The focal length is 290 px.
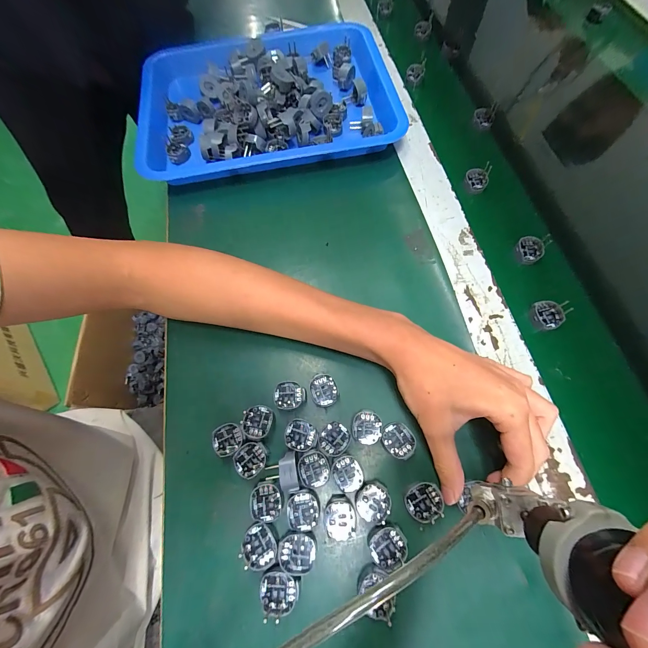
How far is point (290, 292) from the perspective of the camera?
24.5 centimetres

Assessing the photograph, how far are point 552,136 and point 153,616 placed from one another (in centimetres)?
153.2

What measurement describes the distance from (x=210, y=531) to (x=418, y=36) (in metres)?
0.730

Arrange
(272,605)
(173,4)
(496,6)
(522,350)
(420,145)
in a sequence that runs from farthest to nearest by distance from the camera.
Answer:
(496,6), (173,4), (420,145), (522,350), (272,605)

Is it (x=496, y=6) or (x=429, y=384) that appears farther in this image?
(x=496, y=6)

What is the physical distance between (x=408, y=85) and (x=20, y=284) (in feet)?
1.783

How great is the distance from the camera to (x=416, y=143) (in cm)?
37.8

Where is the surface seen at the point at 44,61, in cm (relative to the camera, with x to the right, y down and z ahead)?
(-38.7, -36.4, 40.4)

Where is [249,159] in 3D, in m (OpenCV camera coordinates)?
(-0.086, -0.190, 0.336)

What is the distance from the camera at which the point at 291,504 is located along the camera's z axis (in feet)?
0.753

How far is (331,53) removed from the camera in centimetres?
45.3

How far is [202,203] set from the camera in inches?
13.99

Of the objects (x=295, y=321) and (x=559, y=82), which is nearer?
(x=295, y=321)

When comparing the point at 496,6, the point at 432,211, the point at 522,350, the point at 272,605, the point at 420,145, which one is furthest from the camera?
the point at 496,6

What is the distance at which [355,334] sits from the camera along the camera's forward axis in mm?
231

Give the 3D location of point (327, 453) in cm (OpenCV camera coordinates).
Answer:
(0.3, 10.7, 24.1)

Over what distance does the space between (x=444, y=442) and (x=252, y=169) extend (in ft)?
1.165

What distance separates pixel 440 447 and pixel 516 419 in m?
0.056

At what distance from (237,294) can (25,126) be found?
542mm

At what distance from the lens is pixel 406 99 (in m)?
0.410

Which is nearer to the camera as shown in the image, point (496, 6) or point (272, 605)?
point (272, 605)

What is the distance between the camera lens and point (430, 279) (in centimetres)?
29.8

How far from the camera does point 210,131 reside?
37.3 centimetres
